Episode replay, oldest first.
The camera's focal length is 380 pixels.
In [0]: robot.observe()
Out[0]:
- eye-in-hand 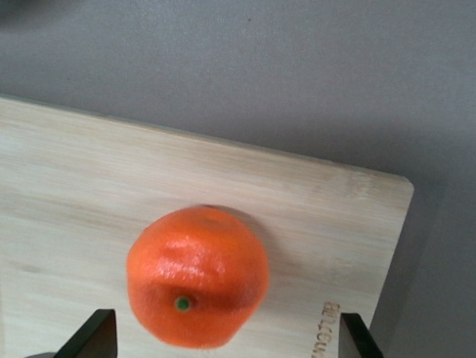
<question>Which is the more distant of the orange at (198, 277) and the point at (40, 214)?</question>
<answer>point at (40, 214)</answer>
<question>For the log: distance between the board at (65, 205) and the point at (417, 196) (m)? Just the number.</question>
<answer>0.216</answer>
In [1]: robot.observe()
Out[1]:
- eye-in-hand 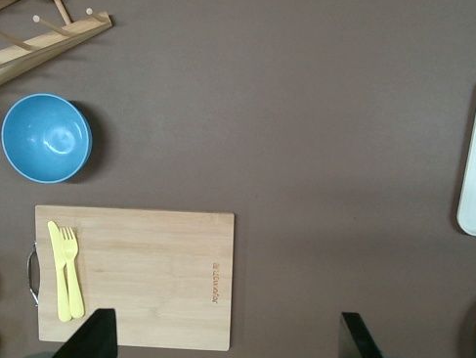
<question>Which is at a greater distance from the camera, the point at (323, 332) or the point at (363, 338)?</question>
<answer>point at (323, 332)</answer>
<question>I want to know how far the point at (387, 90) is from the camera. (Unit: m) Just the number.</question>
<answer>0.605</answer>
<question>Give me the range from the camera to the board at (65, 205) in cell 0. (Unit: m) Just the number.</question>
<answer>0.237</answer>
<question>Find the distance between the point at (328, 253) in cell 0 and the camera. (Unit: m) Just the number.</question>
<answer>0.225</answer>
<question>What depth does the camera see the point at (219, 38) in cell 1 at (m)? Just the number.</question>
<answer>0.610</answer>
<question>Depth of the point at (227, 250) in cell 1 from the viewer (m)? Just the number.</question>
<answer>0.626</answer>
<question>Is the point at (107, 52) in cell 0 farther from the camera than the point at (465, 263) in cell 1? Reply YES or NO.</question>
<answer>NO.</answer>
